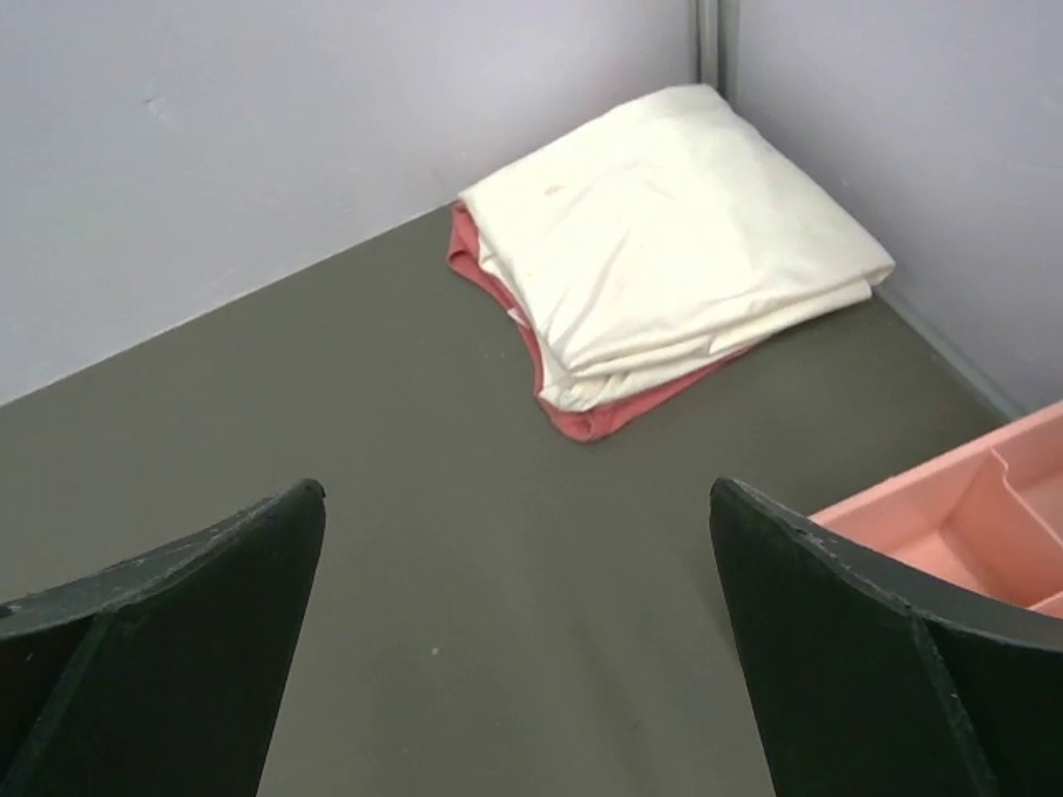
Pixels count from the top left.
For my lab report, what is the width of the folded cream-white t-shirt seen at <665, 233>? Roughly is fine. Answer in a sentence.
The folded cream-white t-shirt seen at <665, 233> has a width of 224 mm.
From this vantage point, how far off is the folded cream-white t-shirt seen at <665, 233>? Roughly is fine. Answer in a sentence.
The folded cream-white t-shirt seen at <665, 233> appears at a camera distance of 449 mm.
between the pink compartment tray seen at <980, 500> and the salmon-pink t-shirt seen at <582, 417> which is further from camera
Answer in a sentence.
Between the pink compartment tray seen at <980, 500> and the salmon-pink t-shirt seen at <582, 417>, the greater distance from the camera belongs to the salmon-pink t-shirt.
